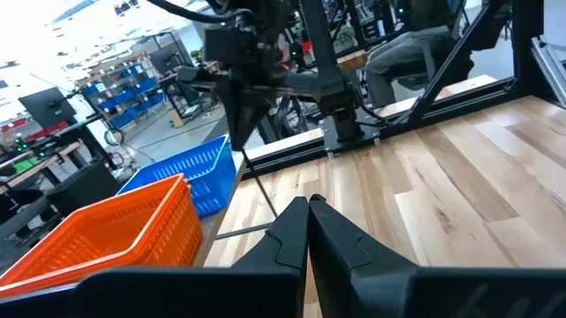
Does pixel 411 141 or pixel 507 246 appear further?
pixel 411 141

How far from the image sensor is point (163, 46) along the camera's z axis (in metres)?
4.663

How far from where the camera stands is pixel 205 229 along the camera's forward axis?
1.085ft

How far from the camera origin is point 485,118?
1.838ft

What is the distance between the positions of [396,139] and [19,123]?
14.354 feet

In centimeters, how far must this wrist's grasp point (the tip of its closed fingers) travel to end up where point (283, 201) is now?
48.5

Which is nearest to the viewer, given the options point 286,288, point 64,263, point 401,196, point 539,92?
point 286,288

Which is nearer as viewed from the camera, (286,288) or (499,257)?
(286,288)

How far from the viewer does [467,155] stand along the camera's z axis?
489mm

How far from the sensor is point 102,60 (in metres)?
4.359

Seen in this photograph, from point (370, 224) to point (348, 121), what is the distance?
0.279 meters

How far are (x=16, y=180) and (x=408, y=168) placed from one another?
11.782 feet

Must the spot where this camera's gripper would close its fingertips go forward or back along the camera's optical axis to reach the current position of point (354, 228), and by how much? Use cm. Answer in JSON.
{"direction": "back", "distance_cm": 3.3}

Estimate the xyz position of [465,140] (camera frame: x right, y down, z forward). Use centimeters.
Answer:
(33.6, -3.8, 52.8)

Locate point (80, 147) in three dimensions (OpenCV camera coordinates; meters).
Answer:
(-2.546, -0.167, 3.539)

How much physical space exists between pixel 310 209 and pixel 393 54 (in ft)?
6.274

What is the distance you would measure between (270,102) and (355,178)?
0.266 meters

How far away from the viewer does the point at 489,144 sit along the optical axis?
49.2 centimetres

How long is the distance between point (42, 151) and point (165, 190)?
3.867 metres

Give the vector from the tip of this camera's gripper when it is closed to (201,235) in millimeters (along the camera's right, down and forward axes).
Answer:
(-104, 64, 210)

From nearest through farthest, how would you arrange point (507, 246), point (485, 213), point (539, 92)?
point (507, 246) → point (485, 213) → point (539, 92)

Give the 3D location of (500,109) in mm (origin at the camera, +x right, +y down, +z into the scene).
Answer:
(432, -103, 568)

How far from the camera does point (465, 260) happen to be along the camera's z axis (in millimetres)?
335

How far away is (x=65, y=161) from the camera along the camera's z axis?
322.7cm

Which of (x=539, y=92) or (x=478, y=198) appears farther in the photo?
(x=539, y=92)

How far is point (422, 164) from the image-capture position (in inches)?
20.34

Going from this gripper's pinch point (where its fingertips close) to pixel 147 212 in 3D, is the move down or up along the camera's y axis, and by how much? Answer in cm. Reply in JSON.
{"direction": "down", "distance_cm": 3.8}
